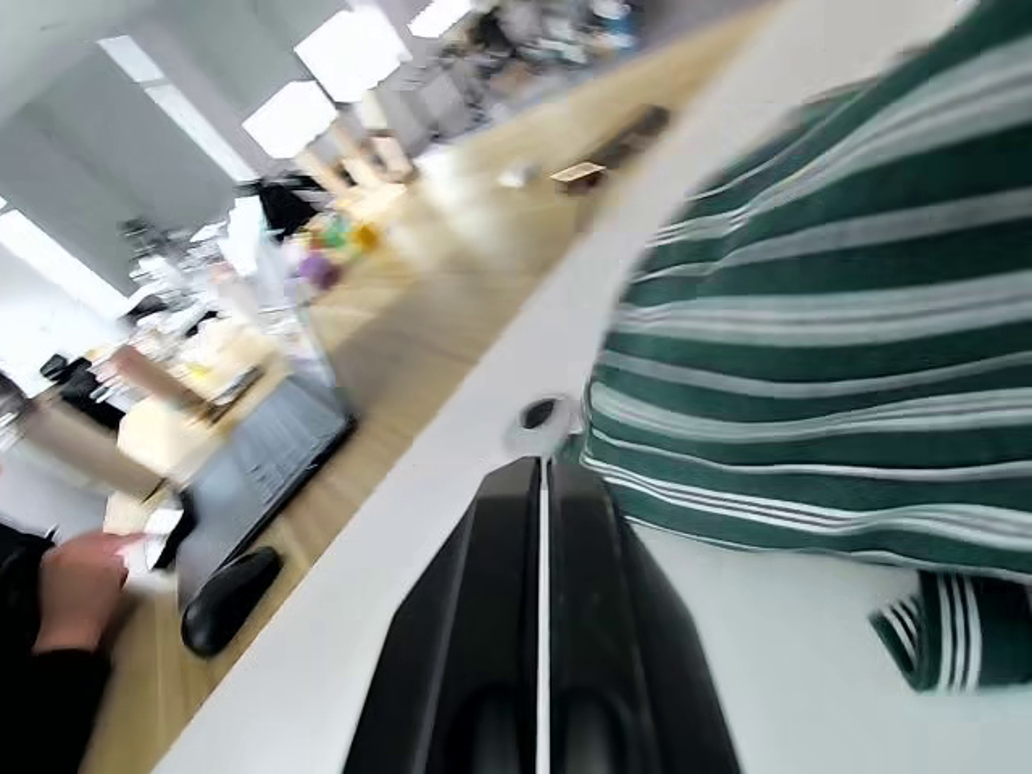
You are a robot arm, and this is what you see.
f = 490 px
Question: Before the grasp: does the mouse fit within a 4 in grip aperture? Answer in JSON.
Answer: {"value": true}

